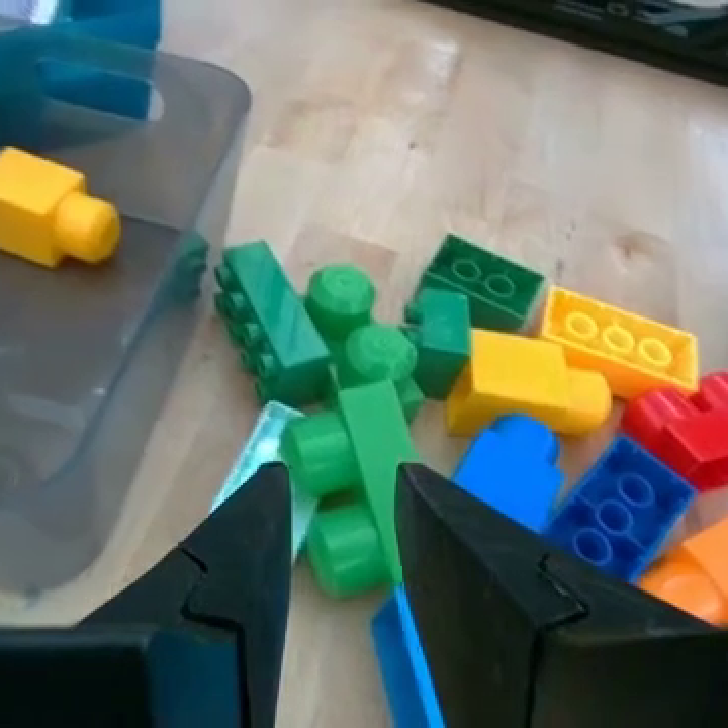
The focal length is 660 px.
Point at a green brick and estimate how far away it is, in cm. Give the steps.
Position in the image: (468, 271)
Opposite edges: (430, 264), (531, 310)
Size in the image = sqrt((531 - 430)**2 + (310 - 264)**2) = 111 px
Real size ~ 4.8 cm
Depth = focal length * real size / size in the image = 660 * 4.8 / 111 = 28.5 cm
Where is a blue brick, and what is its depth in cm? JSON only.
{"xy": [625, 504], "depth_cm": 22.5}
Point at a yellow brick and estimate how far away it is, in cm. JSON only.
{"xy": [621, 344], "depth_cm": 27.0}
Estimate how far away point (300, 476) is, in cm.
20.8
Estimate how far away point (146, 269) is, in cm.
29.5
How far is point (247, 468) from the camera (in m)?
0.230
